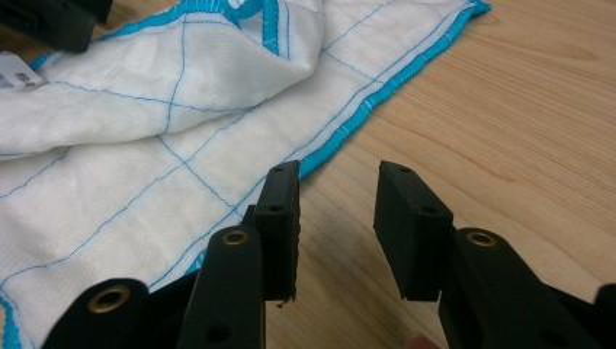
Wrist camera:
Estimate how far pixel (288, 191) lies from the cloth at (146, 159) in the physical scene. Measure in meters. About 0.091 meters apart.
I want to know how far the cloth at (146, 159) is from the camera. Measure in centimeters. The cloth at (146, 159) sits about 14.2 centimeters away.
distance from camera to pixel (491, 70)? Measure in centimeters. Roughly 15.9 centimeters.
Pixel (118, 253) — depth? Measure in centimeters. Looks like 12.0 centimeters.
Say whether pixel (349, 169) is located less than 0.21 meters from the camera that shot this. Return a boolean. true
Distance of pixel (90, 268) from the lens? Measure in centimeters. That's 11.7 centimeters.
